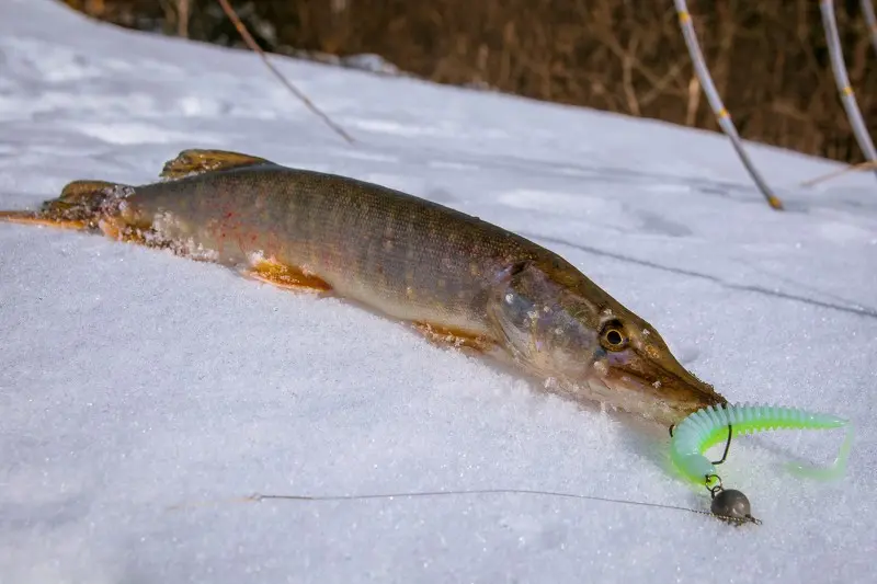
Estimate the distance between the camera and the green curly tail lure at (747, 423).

Approximately 17.0 in

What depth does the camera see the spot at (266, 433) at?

Approximately 17.6 in

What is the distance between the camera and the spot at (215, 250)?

Approximately 23.0 in

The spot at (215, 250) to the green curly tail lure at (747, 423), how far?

Approximately 12.0 in

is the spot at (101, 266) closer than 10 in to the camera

No

